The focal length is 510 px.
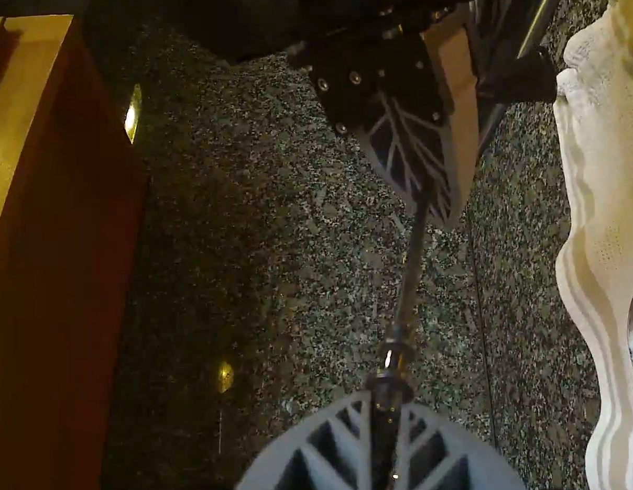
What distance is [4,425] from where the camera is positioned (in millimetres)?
383

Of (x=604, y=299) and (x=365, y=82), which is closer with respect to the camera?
(x=365, y=82)

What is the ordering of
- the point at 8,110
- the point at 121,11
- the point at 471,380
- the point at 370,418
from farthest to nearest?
the point at 121,11, the point at 471,380, the point at 8,110, the point at 370,418

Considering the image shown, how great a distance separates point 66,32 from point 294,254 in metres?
0.362

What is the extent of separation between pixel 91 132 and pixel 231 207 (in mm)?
214

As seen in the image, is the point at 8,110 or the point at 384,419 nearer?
the point at 384,419

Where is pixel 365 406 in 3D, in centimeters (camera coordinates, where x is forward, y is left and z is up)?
(10.8, -1.0, -3.5)

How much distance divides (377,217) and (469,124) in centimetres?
53.6

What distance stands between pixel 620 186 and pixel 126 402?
21.95 inches

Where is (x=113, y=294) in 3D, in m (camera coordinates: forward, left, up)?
(0.622, 0.243, -0.059)

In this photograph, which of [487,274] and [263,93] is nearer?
[487,274]

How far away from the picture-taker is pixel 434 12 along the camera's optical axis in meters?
0.161

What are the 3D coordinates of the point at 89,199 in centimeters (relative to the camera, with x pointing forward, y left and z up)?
(55.3, 24.2, 4.9)

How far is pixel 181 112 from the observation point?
0.794 metres

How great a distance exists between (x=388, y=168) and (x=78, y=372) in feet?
1.467

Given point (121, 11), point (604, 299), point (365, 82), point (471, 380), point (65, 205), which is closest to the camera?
point (365, 82)

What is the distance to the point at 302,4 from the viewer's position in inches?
5.13

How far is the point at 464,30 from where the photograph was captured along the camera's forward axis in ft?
0.544

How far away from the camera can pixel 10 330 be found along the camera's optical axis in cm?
39.9

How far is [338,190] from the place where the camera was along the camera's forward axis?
0.733 m

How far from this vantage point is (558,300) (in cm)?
43.3

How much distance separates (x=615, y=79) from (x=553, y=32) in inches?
5.83

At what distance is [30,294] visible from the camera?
43.2 cm
